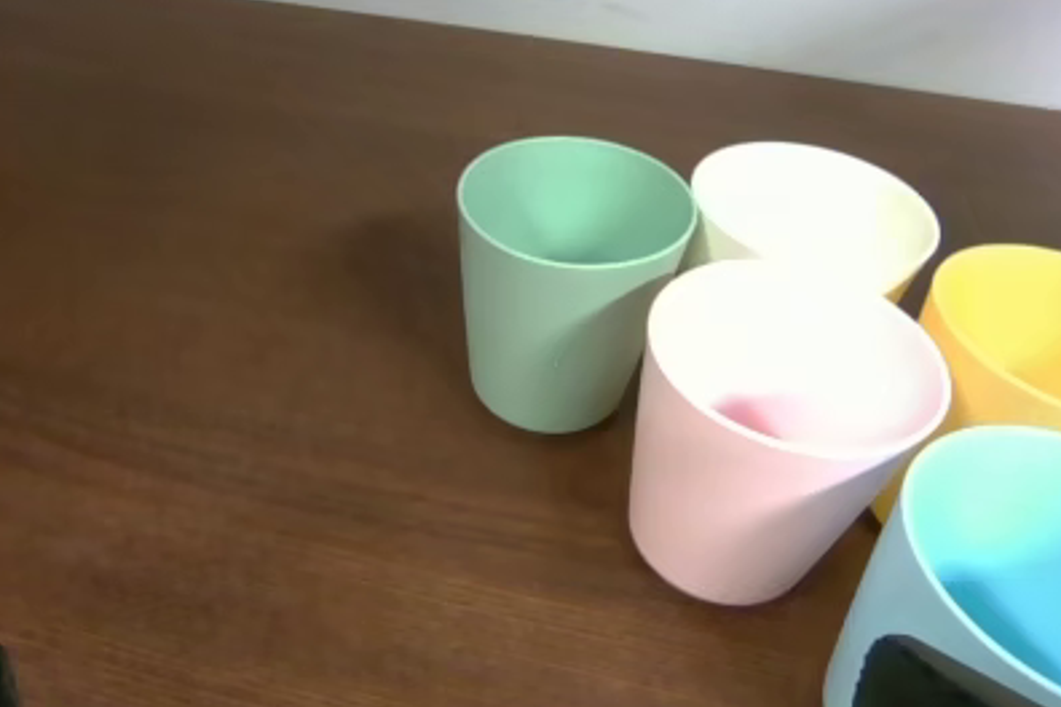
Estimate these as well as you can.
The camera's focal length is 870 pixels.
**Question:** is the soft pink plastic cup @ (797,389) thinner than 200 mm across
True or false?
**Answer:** True.

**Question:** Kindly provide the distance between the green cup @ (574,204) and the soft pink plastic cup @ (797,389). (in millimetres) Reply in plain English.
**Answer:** Just about 100 mm.

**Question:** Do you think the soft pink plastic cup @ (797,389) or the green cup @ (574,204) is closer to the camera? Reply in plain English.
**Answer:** The soft pink plastic cup, by the look of it.

